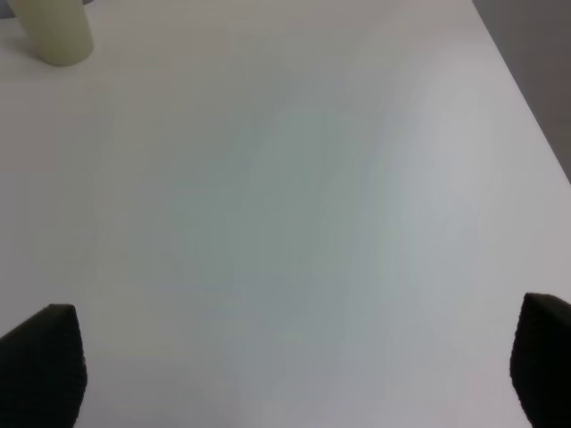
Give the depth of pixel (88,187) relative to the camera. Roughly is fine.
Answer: 415 mm
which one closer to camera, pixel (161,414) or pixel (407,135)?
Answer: pixel (161,414)
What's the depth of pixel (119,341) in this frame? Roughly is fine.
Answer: 339 mm
